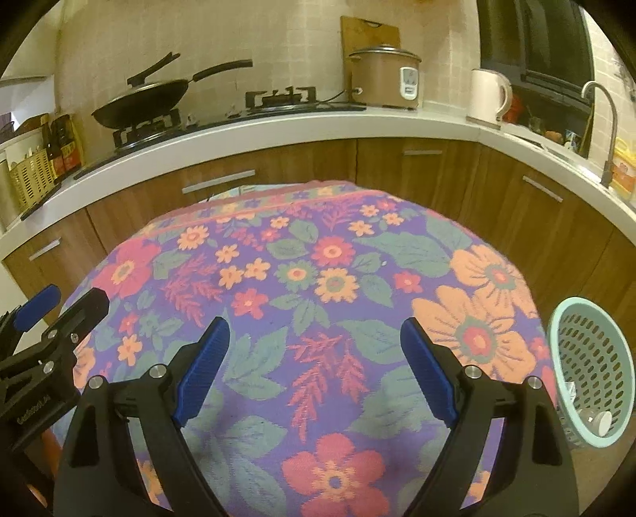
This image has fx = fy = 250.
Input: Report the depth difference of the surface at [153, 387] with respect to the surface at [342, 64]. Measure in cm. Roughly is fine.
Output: Around -76 centimetres.
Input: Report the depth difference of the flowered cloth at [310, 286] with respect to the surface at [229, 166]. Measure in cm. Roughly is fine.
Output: Around -19 centimetres.
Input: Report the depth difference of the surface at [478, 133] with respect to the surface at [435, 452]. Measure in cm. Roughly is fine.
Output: Around 46 centimetres.
